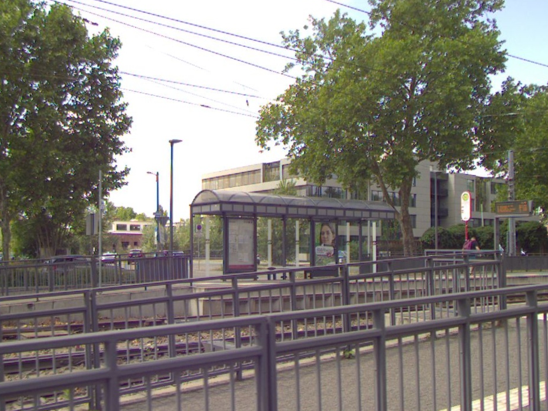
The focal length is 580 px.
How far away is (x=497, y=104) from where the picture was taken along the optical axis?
3636cm

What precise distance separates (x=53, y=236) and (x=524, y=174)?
42421 mm

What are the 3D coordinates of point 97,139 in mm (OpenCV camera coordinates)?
(-7624, -2749, 24368)

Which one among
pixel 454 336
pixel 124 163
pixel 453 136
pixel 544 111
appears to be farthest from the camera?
pixel 544 111

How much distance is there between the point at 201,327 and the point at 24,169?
54.3 ft

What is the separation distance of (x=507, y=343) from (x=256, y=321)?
6.60 meters

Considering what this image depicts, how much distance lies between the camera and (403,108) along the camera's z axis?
116 feet

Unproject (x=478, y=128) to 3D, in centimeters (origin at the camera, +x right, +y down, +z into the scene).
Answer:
(1245, -451, 3819)

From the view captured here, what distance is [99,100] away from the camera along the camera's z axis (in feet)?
84.9

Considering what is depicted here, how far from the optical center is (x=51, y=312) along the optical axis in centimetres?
1254

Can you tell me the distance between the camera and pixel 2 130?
23815 millimetres

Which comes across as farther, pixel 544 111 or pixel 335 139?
pixel 544 111

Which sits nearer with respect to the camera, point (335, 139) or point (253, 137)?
point (335, 139)

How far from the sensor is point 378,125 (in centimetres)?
3958

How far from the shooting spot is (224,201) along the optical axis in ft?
60.7

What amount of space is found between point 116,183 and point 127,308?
15.0 m

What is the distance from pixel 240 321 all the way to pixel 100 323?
3.00 metres

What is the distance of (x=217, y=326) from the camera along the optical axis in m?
11.1

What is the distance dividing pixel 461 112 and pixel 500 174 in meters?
26.3

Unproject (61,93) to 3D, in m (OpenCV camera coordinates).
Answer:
(-9.34, -4.74, 24.58)

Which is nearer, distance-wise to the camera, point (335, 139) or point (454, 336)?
point (454, 336)

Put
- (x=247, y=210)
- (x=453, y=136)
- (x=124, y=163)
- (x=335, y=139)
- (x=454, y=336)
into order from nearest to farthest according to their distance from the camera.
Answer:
(x=454, y=336)
(x=247, y=210)
(x=124, y=163)
(x=335, y=139)
(x=453, y=136)

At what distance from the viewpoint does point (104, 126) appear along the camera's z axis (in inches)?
944
